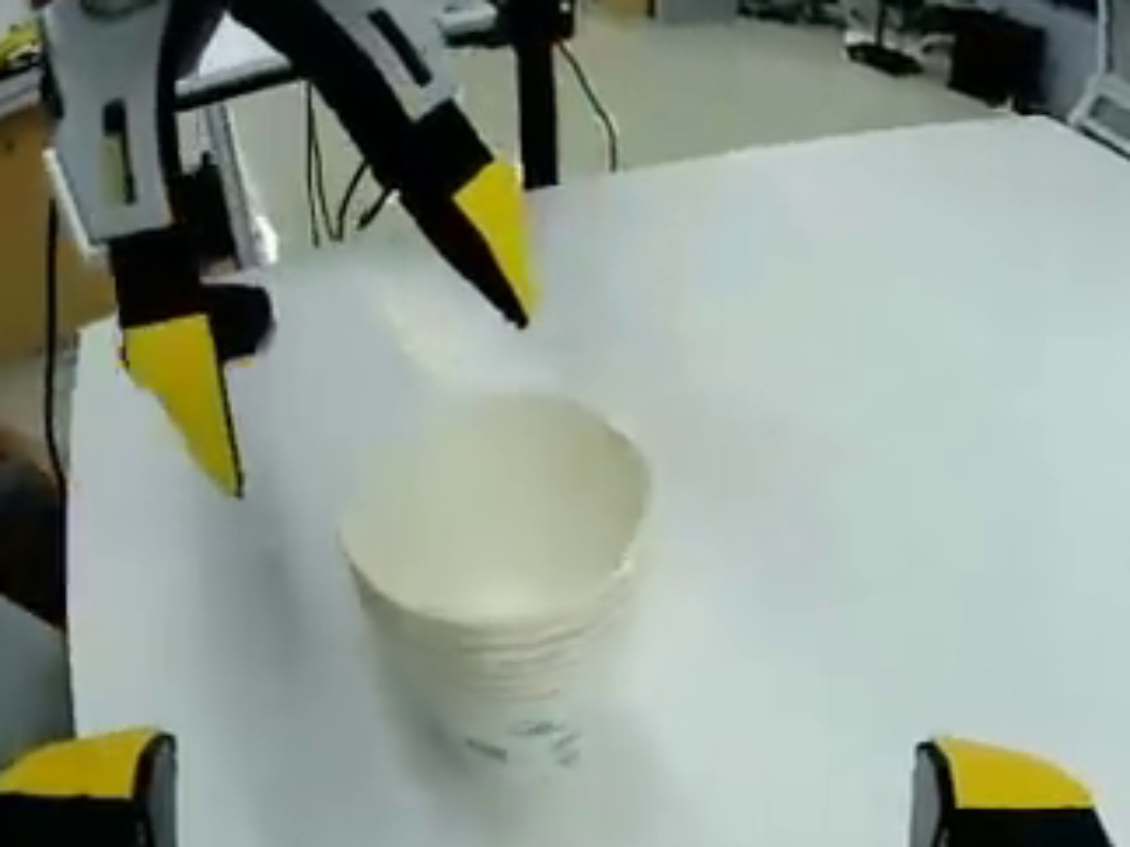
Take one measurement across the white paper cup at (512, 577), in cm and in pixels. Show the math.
Actual span ≈ 6.9 cm
Edges: (345, 525), (625, 612)
Span in pixels = sqrt((625 - 345)^2 + (612 - 525)^2) = 293 px
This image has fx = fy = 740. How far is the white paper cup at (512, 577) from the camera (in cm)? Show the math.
Depth = focal length * actual span / span in pixels = 740 * 6.9 / 293 = 17.4 cm
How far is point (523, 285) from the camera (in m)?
0.213
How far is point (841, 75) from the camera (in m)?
3.276
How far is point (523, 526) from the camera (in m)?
0.187
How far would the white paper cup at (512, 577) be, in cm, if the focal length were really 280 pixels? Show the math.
Depth = focal length * actual span / span in pixels = 280 * 6.9 / 293 = 6.6 cm
